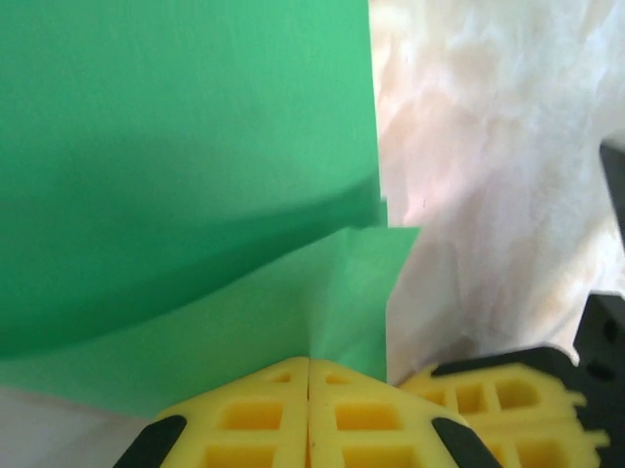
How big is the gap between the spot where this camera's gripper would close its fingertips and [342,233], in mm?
36

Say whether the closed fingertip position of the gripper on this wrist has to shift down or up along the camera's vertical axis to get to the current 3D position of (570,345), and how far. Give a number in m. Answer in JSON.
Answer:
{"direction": "down", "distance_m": 0.024}

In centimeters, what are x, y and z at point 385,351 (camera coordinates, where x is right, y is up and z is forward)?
(2.3, -3.4, 11.3)

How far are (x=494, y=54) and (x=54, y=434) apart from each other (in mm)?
141

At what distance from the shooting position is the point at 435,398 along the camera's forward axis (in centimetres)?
10.2

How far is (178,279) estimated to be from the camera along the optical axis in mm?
75

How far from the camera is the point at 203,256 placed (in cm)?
7.6

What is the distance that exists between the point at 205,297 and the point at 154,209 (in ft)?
0.068

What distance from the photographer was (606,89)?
0.155 m

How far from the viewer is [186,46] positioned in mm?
65

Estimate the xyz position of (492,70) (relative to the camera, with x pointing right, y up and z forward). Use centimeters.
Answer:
(5.5, 4.9, 11.2)

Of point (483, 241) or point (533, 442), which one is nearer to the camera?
point (533, 442)

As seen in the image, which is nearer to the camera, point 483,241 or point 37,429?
point 37,429

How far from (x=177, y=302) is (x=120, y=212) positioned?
2.1 centimetres

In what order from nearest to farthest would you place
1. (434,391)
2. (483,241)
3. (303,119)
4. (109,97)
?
(109,97), (303,119), (434,391), (483,241)

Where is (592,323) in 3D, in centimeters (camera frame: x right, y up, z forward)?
(8.3, -2.5, 11.1)

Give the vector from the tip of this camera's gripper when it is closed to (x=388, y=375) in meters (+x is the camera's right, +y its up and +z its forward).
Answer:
(0.025, -0.009, 0.026)

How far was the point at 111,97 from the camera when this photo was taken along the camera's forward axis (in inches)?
2.40

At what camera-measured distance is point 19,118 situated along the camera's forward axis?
0.181 feet

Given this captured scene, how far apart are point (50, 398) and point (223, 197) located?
1.85 inches

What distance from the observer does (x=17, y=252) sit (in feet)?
0.194

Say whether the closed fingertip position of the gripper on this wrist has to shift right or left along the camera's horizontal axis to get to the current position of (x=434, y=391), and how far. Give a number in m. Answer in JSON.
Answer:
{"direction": "right", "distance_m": 0.034}

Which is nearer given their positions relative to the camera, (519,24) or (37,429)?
(37,429)

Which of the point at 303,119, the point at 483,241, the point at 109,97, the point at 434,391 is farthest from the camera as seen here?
the point at 483,241

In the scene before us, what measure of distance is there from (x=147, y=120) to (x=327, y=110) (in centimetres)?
3.8

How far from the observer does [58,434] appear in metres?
0.069

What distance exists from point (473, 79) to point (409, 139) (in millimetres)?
29
